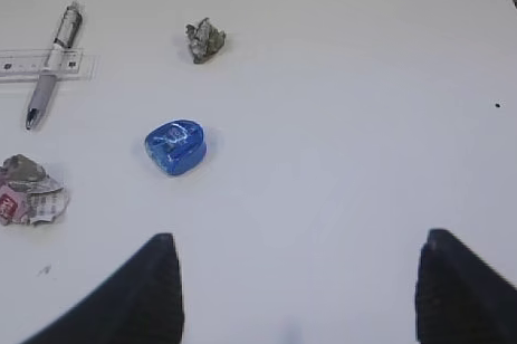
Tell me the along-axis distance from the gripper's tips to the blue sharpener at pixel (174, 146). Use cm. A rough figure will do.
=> Approximately 25cm.
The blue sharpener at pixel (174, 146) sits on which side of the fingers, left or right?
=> Left.
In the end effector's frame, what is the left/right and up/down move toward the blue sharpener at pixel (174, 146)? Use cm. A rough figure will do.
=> 8cm left; 10cm down.
